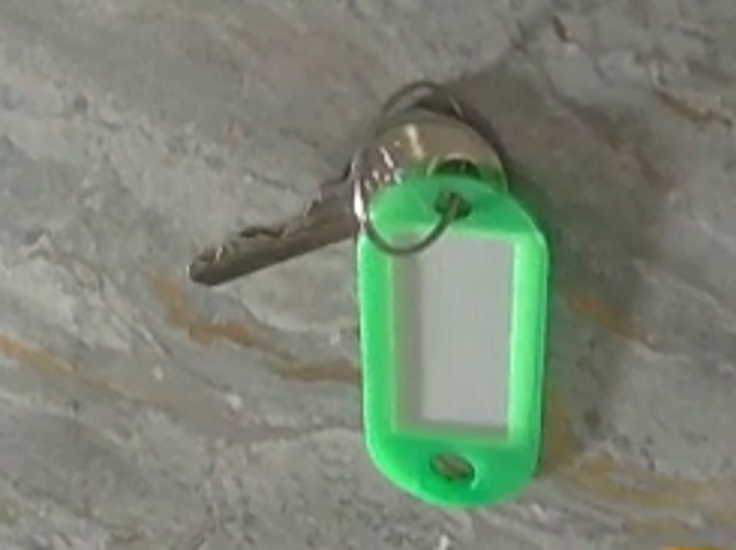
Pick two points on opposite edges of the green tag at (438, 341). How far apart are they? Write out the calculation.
Actual span ~ 2.1 cm
Edges: (361, 341), (542, 341)
Span in the image = 542 - 361 = 181 px
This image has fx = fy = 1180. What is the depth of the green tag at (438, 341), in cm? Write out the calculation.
Depth = focal length * actual span / span in the image = 1180 * 2.1 / 181 = 13.7 cm
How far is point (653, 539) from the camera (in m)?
0.150
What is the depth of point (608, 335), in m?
0.138
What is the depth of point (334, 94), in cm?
13.2
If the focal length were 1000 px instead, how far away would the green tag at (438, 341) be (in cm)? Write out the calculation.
Depth = focal length * actual span / span in the image = 1000 * 2.1 / 181 = 11.6 cm
